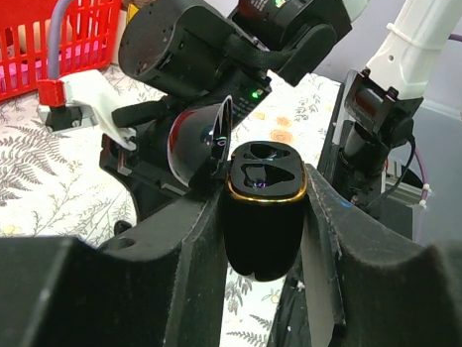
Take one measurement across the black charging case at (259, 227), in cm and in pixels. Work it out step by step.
Real size ~ 4.6 cm
Endpoints: (253, 278), (271, 141)
Size in pixels = sqrt((271 - 253)**2 + (278 - 141)**2) = 138 px
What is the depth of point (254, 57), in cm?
28.7
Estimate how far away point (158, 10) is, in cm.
26.1
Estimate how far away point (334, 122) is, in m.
0.65
